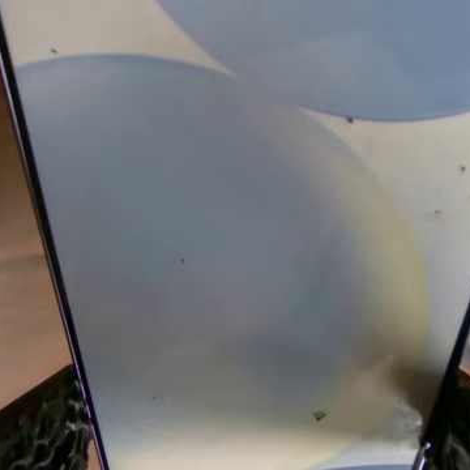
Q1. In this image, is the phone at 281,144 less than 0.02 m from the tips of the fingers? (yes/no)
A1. No

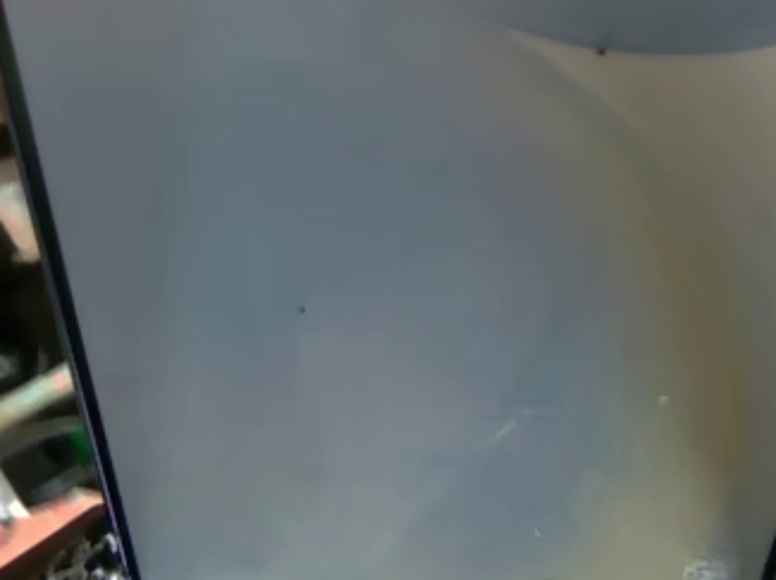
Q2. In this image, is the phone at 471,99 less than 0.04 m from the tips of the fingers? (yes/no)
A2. No

